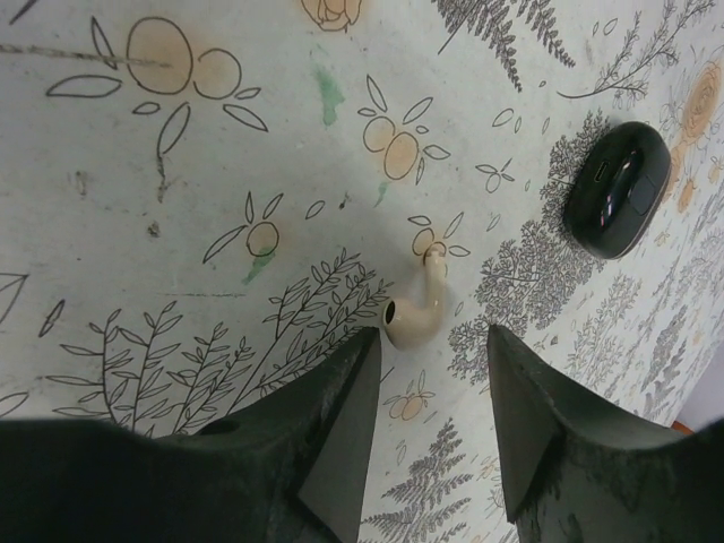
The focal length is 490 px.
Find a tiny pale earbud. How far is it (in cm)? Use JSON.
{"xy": [411, 322], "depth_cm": 15.4}
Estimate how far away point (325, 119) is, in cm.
11.3
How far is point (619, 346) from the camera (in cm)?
30.9
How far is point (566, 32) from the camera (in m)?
0.16
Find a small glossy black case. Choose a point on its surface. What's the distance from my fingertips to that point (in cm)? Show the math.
Where the fingertips would meet: pixel (431, 337), depth ≈ 14.9 cm
Small glossy black case: pixel (618, 191), depth ≈ 18.4 cm
Forward = object depth - fingertip depth = 18.4 - 14.9 = 3.5 cm
Right of the fingertips ≈ 7.0 cm
Down from the fingertips ≈ -5.0 cm
Straight-line distance = sqrt(forward^2 + right^2 + down^2) = sqrt(3.5^2 + 7.0^2 + (-5.0)^2) = 9.3 cm
